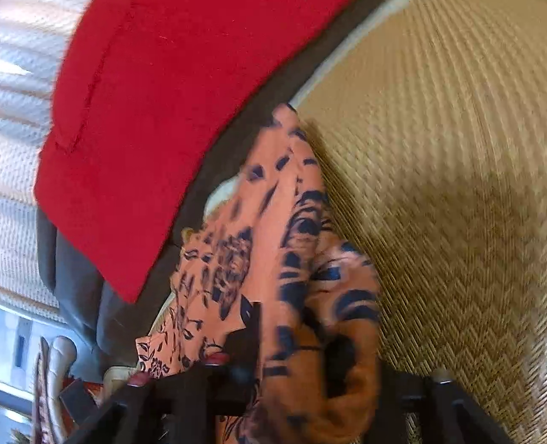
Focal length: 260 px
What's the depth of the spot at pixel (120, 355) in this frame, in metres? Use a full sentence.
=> The camera sees the spot at pixel (120, 355) at a depth of 0.772 m.
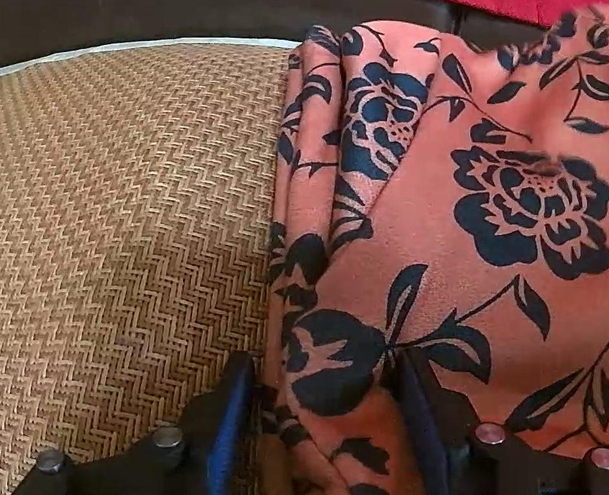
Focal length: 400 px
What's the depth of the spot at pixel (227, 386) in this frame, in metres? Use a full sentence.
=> The camera sees the spot at pixel (227, 386) at a depth of 0.097 m.
